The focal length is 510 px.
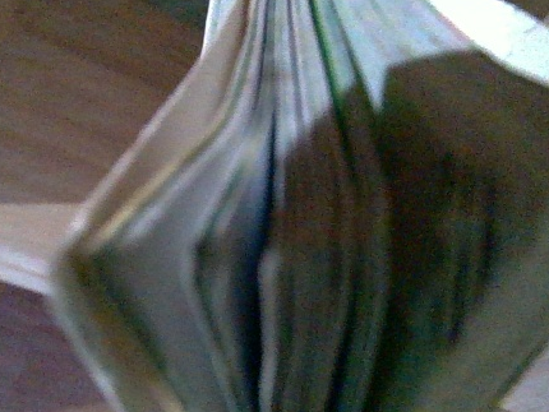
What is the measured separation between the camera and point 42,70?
0.396 metres

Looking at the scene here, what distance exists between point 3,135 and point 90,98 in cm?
8.3

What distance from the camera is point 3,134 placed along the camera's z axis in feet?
1.119

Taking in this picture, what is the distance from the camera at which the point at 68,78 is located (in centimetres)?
40.5

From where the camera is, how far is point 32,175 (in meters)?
0.335

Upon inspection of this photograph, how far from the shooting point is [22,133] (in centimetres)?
35.0

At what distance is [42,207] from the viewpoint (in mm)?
326

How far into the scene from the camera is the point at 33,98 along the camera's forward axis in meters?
0.374

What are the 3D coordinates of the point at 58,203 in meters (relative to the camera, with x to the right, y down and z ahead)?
(-0.146, -0.002, 0.333)

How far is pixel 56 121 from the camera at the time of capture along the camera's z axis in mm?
373

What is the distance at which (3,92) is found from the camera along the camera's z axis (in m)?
0.362

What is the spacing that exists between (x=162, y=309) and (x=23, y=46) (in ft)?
1.380

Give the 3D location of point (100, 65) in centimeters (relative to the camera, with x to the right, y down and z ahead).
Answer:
(-15.0, -12.0, 43.3)

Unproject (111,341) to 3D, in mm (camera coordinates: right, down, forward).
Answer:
(-18, 15, 53)

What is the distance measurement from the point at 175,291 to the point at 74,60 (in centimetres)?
42.1
